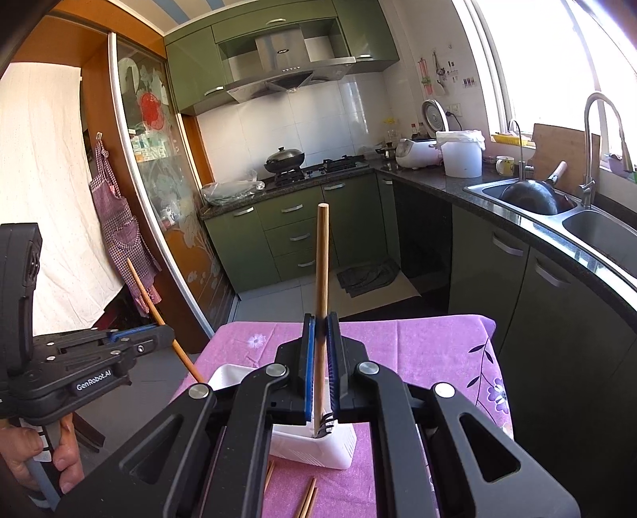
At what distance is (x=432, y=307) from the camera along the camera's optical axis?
1.288 meters

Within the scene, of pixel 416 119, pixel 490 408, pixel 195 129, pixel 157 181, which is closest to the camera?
pixel 490 408

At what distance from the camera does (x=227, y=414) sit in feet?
0.218

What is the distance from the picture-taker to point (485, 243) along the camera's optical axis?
669mm

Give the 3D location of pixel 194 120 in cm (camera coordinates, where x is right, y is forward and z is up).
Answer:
(-107.5, 170.9, 125.6)

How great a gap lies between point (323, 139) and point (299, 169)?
1.468 feet

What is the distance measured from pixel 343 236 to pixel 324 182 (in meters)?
0.432

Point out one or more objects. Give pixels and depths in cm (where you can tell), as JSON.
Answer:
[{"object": "lighter tan wooden chopstick", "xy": [322, 259]}, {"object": "white plastic utensil tray", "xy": [318, 451], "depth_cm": 17.3}]

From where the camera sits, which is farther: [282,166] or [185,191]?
[282,166]

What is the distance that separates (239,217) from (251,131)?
2.793 ft

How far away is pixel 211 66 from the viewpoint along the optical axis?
49.36 inches

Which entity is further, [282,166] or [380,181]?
[282,166]

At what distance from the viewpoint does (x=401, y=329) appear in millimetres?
433

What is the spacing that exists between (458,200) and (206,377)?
92.6 cm

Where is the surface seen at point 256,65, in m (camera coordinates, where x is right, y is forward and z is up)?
(-0.516, 1.559, 1.695)

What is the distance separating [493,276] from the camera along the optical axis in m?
0.658

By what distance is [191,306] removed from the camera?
126.3cm

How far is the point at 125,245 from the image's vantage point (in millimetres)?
1004
